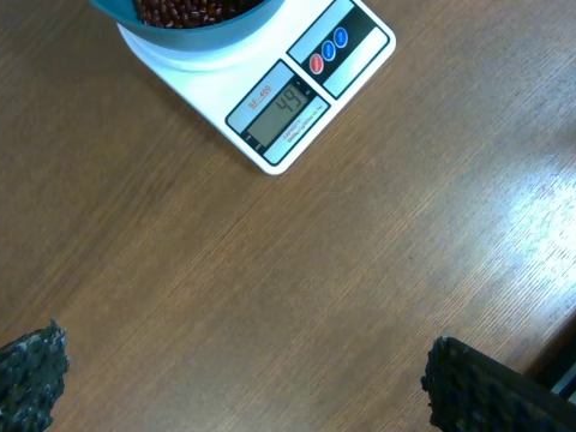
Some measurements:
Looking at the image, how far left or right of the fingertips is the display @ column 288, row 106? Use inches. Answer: Right 1.1 in.
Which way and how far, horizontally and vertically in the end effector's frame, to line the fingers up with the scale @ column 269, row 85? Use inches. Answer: Right 0.5 in / up 1.2 in.
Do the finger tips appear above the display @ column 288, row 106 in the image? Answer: No.
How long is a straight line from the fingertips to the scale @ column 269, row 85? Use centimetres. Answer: 25.4 cm.
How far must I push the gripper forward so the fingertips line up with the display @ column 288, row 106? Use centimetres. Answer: 24.6 cm.
